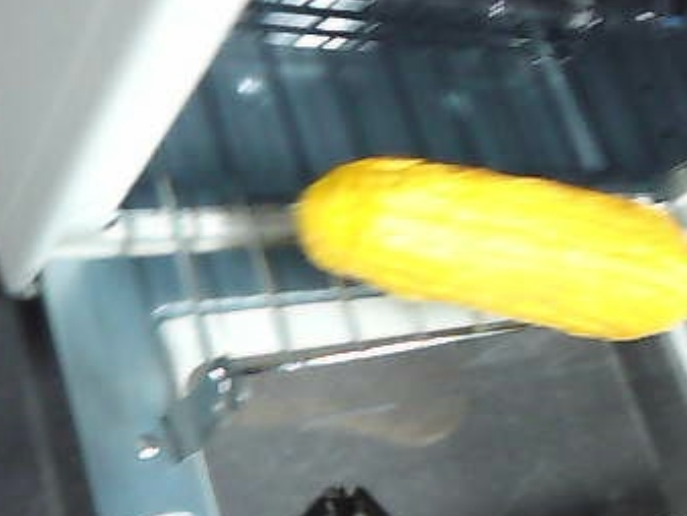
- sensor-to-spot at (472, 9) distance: 40.4 centimetres
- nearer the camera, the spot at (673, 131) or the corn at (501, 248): the corn at (501, 248)
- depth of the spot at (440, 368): 36.9 centimetres
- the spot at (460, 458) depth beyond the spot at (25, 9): 13.8 centimetres
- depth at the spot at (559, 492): 37.0 centimetres
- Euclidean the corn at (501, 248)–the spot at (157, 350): 10.6 centimetres
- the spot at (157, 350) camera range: 27.6 centimetres
